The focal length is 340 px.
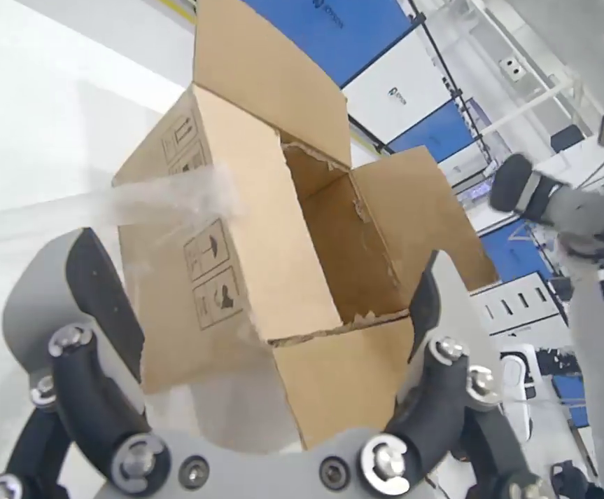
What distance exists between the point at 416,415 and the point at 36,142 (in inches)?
15.87

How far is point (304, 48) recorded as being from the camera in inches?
104.65

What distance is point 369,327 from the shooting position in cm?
33.2

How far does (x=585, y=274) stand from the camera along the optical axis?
0.410 metres

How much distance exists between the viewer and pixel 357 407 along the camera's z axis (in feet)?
0.829

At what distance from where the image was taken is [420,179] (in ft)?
1.822

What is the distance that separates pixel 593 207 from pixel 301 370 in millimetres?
311

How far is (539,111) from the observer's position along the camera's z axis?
652.0 cm

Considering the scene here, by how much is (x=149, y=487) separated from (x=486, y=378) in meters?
0.075

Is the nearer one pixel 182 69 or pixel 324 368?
pixel 324 368

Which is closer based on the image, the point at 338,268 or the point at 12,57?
the point at 12,57

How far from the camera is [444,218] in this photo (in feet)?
1.750

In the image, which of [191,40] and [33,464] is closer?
[33,464]

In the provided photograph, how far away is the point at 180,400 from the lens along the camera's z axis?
31.9 cm

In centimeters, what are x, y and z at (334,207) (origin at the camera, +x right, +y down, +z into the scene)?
(5.1, -6.7, 53.6)

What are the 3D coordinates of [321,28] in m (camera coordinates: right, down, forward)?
(0.155, -1.721, 2.537)

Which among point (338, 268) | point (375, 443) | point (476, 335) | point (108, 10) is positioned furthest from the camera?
point (108, 10)

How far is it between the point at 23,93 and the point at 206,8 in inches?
8.65

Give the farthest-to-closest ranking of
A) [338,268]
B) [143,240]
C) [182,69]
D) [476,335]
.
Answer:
[182,69]
[338,268]
[143,240]
[476,335]

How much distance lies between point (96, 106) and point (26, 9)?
153 millimetres

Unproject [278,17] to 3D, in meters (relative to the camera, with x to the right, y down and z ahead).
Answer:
(-0.164, -1.700, 2.346)

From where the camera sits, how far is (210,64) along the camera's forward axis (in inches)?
11.59

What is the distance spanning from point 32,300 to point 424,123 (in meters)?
4.634
